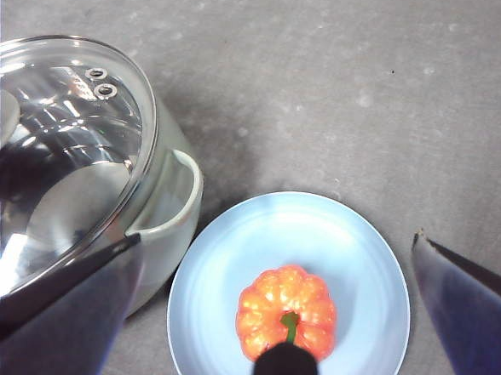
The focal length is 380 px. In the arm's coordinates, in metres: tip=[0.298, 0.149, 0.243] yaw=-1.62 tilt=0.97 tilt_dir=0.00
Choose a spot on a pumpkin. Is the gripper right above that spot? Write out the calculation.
Pumpkin: at (285, 308)
Spot straight below the gripper: (293, 339)
Gap right in the image ~ -0.005 m
Gap up in the image ~ 0.021 m
Image right, in the arm's axes = (cos(yaw), sin(yaw)) = (cos(-1.62), sin(-1.62)) = (-0.049, -0.999)
Image up, in the arm's axes = (-sin(yaw), cos(yaw)) = (0.999, -0.049)
Move = gap right * image right + gap up * image up = -0.005 * (-0.049, -0.999) + 0.021 * (0.999, -0.049) = (0.021, 0.004) m
Goal = tip + move = (0.298, 0.149) + (0.021, 0.004) = (0.319, 0.153) m
Distance to move = sqrt(0.021**2 + 0.004**2) = 0.021 m
Lined up (within 0.02 m)? 0.021 >= 0.02, so no
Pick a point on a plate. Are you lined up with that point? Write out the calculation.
Plate: at (281, 223)
Spot straight below the gripper: (293, 339)
Gap right in the image ~ -0.012 m
Gap up in the image ~ 0.112 m
Image right, in the arm's axes = (cos(yaw), sin(yaw)) = (cos(-1.62), sin(-1.62)) = (-0.049, -0.999)
Image up, in the arm's axes = (-sin(yaw), cos(yaw)) = (0.999, -0.049)
Move = gap right * image right + gap up * image up = -0.012 * (-0.049, -0.999) + 0.112 * (0.999, -0.049) = (0.112, 0.006) m
Goal = tip + move = (0.298, 0.149) + (0.112, 0.006) = (0.410, 0.155) m
Distance to move = sqrt(0.112**2 + 0.006**2) = 0.112 m
Lined up (within 0.02 m)? 0.112 >= 0.02, so no
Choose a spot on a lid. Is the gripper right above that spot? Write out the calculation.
Lid: at (60, 137)
Spot straight below the gripper: (293, 339)
Gap right in the image ~ -0.229 m
Gap up in the image ~ 0.187 m
Image right, in the arm's axes = (cos(yaw), sin(yaw)) = (cos(-1.62), sin(-1.62)) = (-0.049, -0.999)
Image up, in the arm's axes = (-sin(yaw), cos(yaw)) = (0.999, -0.049)
Move = gap right * image right + gap up * image up = -0.229 * (-0.049, -0.999) + 0.187 * (0.999, -0.049) = (0.198, 0.220) m
Goal = tip + move = (0.298, 0.149) + (0.198, 0.220) = (0.496, 0.369) m
Distance to move = sqrt(0.198**2 + 0.220**2) = 0.296 m
Lined up (within 0.02 m)? 0.296 >= 0.02, so no
